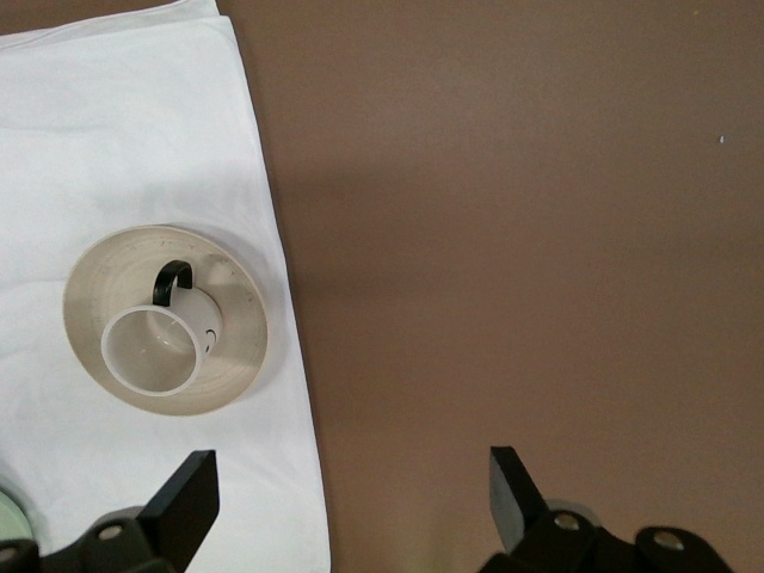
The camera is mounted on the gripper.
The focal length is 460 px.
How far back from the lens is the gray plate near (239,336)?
53.5 centimeters

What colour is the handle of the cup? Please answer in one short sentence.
The handle is black.

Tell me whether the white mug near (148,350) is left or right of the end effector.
left

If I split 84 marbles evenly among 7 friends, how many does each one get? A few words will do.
Twelve marbles each

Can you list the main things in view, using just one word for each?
Mug, plate, cloth, table, gripper

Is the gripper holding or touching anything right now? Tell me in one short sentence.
No, the gripper's fingers are open and not holding anything.

